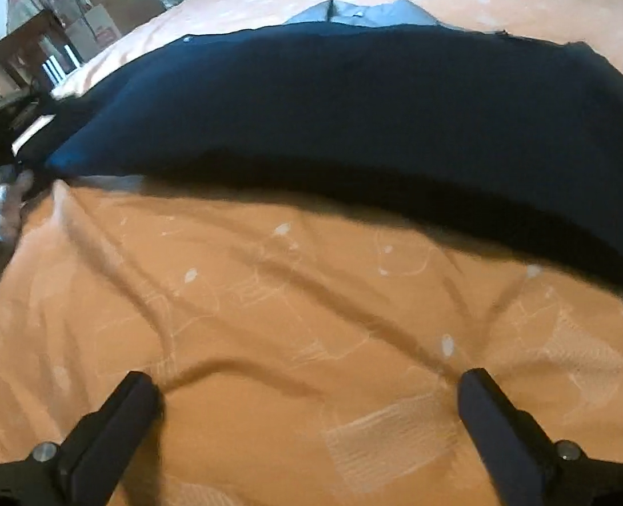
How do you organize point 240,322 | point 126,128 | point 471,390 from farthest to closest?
point 126,128
point 240,322
point 471,390

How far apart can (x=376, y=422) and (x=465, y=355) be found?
0.116 feet

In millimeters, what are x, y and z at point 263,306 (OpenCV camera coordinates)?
(-17, 19, 125)

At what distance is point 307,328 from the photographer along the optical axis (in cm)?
11.7

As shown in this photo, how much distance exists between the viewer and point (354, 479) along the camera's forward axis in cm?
8.4

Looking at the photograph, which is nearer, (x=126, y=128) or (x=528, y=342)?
(x=528, y=342)

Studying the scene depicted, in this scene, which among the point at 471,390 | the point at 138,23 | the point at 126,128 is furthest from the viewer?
the point at 138,23

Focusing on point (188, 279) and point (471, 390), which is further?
point (188, 279)

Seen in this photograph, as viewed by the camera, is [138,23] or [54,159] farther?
[138,23]

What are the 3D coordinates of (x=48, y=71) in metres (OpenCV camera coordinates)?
(-1.278, -0.958, 1.208)

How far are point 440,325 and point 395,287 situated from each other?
0.071ft

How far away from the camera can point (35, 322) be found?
0.480 feet

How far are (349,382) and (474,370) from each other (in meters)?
0.039

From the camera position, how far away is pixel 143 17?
1434mm

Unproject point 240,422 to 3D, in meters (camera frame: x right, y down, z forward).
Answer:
(-0.022, 0.053, 0.100)

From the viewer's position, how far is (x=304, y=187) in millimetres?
156

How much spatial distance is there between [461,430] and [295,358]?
0.191ft

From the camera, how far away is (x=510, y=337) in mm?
104

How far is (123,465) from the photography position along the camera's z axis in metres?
0.077

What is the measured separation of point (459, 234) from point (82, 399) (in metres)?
0.167

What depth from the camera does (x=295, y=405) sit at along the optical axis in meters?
0.101

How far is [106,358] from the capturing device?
12.2cm

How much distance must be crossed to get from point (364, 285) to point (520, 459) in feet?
0.259
